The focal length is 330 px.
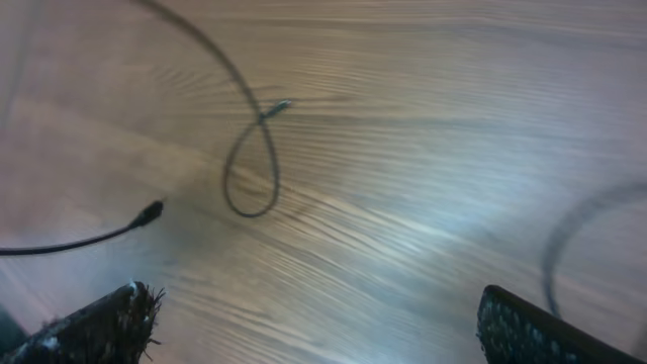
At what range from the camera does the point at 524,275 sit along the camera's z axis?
0.972ft

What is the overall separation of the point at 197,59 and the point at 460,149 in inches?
16.46

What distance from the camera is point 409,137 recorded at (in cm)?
35.8

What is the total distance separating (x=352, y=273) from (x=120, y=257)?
1.325 feet

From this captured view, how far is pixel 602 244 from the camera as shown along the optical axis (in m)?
0.276

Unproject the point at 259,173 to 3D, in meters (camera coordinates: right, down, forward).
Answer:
(-0.082, -0.010, 0.439)

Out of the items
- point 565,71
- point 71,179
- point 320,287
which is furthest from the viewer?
point 71,179

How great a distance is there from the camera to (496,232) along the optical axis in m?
0.310

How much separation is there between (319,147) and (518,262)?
241mm

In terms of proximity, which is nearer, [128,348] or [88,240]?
[128,348]

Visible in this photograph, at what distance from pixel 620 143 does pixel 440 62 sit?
177 millimetres

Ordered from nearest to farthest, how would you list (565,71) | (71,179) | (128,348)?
(128,348), (565,71), (71,179)

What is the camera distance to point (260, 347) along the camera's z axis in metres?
0.405

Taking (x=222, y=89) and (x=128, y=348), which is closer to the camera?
(x=128, y=348)

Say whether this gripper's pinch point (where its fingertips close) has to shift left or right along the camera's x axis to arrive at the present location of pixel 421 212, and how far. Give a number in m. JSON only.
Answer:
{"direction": "right", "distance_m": 0.105}

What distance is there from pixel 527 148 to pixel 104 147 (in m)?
0.656

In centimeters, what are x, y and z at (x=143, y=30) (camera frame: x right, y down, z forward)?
(-32.3, -27.2, 59.1)

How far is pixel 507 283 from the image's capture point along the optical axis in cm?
30.1

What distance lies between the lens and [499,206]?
1.024ft

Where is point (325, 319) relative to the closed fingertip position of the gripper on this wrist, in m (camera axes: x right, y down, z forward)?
(0.005, 0.123, 0.279)

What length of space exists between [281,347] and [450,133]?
0.313 m

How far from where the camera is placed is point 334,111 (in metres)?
0.402

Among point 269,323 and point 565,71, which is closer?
point 565,71

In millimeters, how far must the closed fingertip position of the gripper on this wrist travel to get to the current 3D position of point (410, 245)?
267

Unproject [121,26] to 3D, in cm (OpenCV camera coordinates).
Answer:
(-38.1, -29.5, 62.3)

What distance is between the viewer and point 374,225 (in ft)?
1.189

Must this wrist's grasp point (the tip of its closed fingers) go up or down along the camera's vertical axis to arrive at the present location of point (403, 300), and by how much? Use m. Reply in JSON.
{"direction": "down", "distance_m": 0.090}
